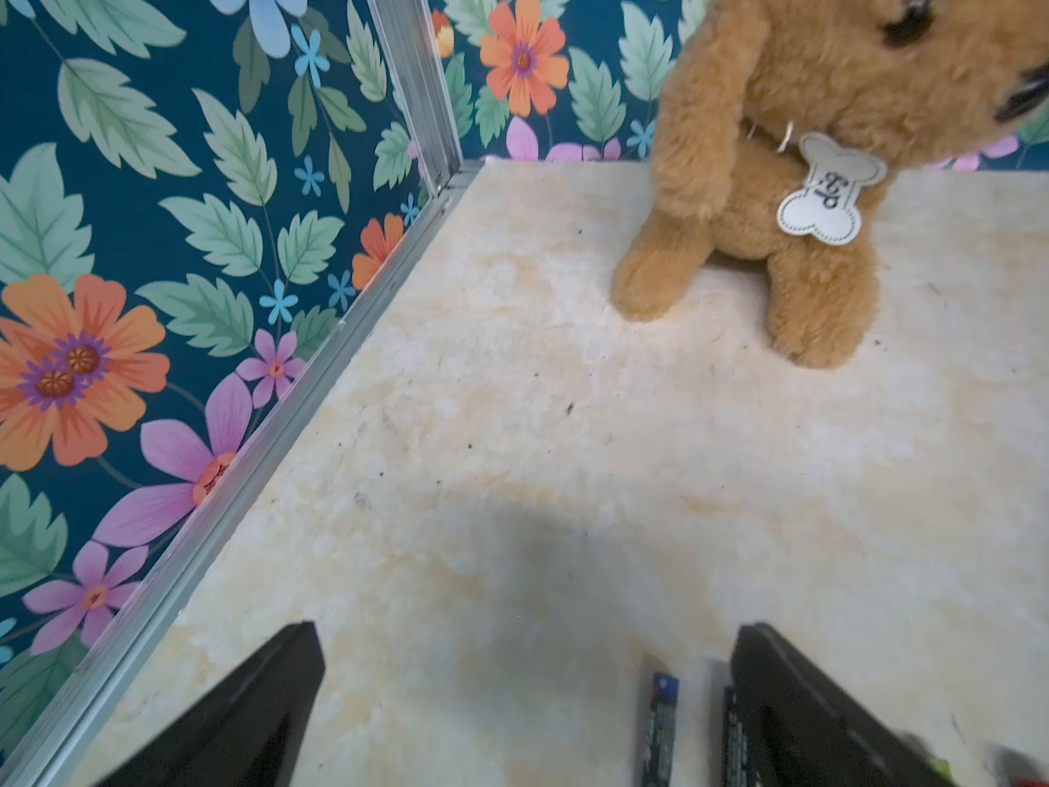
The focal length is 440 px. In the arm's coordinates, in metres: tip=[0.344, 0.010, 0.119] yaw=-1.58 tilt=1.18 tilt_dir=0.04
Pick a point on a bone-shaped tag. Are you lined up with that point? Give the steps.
Bone-shaped tag: at (827, 187)
Going straight down, the gripper lands at: (571, 712)
Offset right in the picture ~ 0.138 m
Offset up in the picture ~ 0.184 m
Picture right, in the arm's axes = (cos(yaw), sin(yaw)) = (cos(-1.58), sin(-1.58)) = (-0.009, -1.000)
Picture up, in the arm's axes = (-sin(yaw), cos(yaw)) = (1.000, -0.009)
Move = offset right * picture right + offset up * picture up = 0.138 * (-0.009, -1.000) + 0.184 * (1.000, -0.009) = (0.183, -0.140) m
Target = tip + move = (0.344, 0.010) + (0.183, -0.140) = (0.527, -0.130) m
Length of the move = sqrt(0.183**2 + (-0.140)**2) = 0.230 m
Lined up (within 0.02 m)? 0.230 >= 0.02, so no
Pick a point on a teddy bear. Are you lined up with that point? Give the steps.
Teddy bear: at (741, 81)
Going straight down, the gripper lands at: (571, 712)
Offset right in the picture ~ 0.091 m
Offset up in the picture ~ 0.192 m
Picture right, in the arm's axes = (cos(yaw), sin(yaw)) = (cos(-1.58), sin(-1.58)) = (-0.009, -1.000)
Picture up, in the arm's axes = (-sin(yaw), cos(yaw)) = (1.000, -0.009)
Move = offset right * picture right + offset up * picture up = 0.091 * (-0.009, -1.000) + 0.192 * (1.000, -0.009) = (0.191, -0.093) m
Target = tip + move = (0.344, 0.010) + (0.191, -0.093) = (0.535, -0.083) m
Length of the move = sqrt(0.191**2 + (-0.093)**2) = 0.212 m
Lined up (within 0.02 m)? 0.212 >= 0.02, so no
